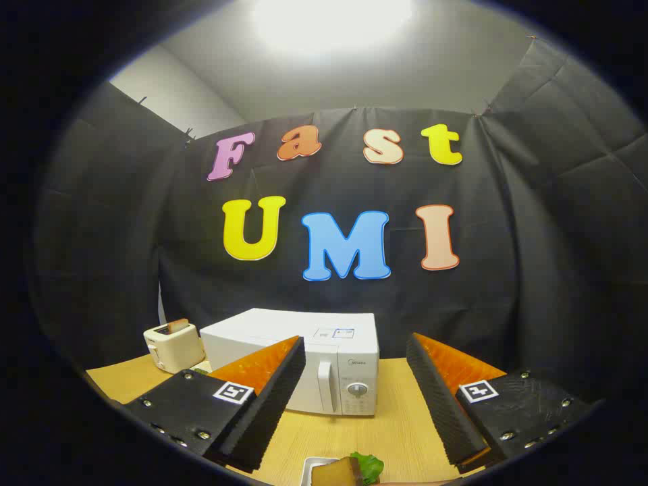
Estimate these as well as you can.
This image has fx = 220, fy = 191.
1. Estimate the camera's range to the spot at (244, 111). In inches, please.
82 inches, roughly.
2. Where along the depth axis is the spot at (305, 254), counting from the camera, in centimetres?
The camera is 84 centimetres from the spot at (305, 254).
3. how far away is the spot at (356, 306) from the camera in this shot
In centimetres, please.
The spot at (356, 306) sits about 77 centimetres away.
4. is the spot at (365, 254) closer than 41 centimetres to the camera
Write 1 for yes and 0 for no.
0
